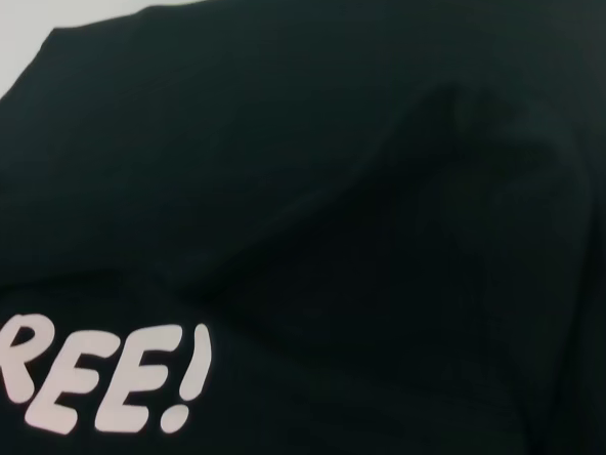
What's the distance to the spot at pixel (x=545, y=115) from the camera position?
~30 centimetres.
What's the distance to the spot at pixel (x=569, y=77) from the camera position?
~31 centimetres.
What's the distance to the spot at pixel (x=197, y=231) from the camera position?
~35 centimetres.
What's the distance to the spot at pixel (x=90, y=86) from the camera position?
~51 centimetres.
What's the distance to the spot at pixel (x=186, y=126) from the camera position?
~42 centimetres.
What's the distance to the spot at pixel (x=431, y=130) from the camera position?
~32 centimetres.
